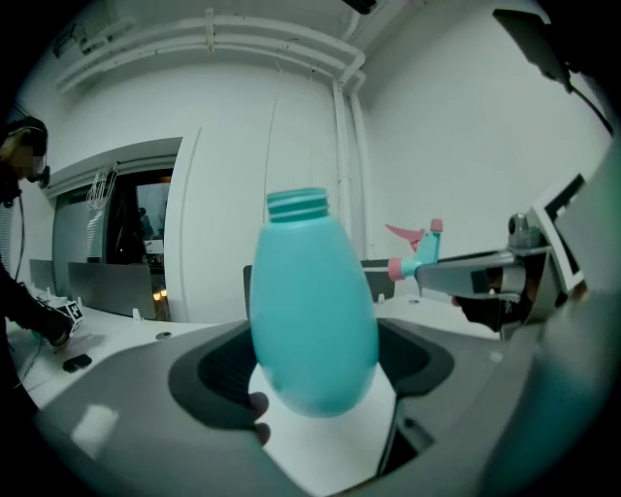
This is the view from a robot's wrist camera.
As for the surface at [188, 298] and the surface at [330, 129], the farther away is the surface at [330, 129].
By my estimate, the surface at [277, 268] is 0.05 metres from the camera.
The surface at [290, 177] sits 0.85 metres from the camera.
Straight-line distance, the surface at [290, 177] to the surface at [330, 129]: 0.58 metres.
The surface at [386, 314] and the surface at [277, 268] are 0.74 metres apart.
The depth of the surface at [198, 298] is 0.65 metres.
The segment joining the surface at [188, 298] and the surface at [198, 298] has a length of 0.06 metres.
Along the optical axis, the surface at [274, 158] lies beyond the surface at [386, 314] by 0.20 metres.
